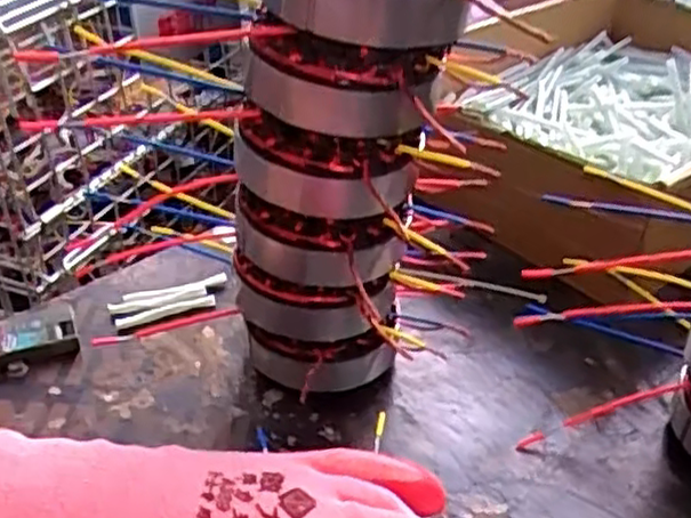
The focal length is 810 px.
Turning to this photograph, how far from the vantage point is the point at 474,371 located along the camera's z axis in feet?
1.505

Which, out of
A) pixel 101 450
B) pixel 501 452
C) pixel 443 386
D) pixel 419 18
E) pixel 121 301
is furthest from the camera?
pixel 121 301

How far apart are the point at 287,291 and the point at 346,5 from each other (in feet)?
0.468

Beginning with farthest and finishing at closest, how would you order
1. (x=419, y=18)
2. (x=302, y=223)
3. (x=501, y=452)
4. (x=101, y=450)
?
1. (x=501, y=452)
2. (x=302, y=223)
3. (x=419, y=18)
4. (x=101, y=450)

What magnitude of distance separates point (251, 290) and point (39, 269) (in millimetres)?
680

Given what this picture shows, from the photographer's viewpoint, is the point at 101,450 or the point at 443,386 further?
the point at 443,386

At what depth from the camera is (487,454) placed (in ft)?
1.339

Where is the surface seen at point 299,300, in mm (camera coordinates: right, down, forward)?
(-23, 21, 398)

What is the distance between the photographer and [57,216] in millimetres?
1010

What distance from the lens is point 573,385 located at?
0.456 m

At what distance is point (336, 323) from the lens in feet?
1.324

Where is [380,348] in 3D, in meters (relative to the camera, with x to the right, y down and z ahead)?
(0.019, 0.048, 0.434)

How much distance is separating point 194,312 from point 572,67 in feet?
1.335

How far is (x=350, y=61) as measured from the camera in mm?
323

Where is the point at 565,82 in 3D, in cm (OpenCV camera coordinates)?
(18.5, -14.8, 68.9)

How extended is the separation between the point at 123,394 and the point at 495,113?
0.381 metres

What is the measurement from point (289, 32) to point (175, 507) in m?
0.184

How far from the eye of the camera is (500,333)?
48.4cm

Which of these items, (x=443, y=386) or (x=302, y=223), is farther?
(x=443, y=386)

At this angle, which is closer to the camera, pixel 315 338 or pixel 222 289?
pixel 315 338

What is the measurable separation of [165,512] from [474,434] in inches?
7.97

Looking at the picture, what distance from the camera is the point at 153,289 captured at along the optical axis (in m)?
0.506

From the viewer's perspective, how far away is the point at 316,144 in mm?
348
